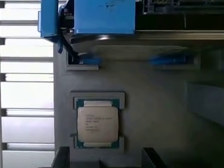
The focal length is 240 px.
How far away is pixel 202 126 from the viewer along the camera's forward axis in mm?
263

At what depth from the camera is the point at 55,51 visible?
248mm

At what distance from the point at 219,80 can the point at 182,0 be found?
17.5 cm

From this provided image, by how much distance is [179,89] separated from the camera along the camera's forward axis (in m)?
0.259

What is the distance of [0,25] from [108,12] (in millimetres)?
192

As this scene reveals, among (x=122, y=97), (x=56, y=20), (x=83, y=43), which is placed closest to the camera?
(x=56, y=20)

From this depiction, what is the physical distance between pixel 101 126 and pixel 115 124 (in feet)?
0.049

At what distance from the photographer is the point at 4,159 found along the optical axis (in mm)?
254

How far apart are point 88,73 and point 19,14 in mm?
99

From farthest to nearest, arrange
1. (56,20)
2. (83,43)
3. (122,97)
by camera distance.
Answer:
1. (122,97)
2. (83,43)
3. (56,20)

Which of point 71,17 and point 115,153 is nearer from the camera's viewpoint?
point 71,17

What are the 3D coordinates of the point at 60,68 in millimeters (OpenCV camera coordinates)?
(-55, -17, 247)

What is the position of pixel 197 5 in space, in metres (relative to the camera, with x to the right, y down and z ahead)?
(0.037, -0.034, 0.107)

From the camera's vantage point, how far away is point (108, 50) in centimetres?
15.8

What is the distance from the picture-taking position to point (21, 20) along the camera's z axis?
246 mm

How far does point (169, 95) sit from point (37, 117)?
145 mm

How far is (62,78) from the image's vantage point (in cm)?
24.8

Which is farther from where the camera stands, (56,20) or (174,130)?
(174,130)

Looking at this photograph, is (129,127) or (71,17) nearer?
(71,17)

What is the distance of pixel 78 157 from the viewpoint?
0.252 meters

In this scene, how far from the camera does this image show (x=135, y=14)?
0.105m

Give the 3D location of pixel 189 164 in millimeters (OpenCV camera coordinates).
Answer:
(83, 87, 266)

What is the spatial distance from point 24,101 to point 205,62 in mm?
198
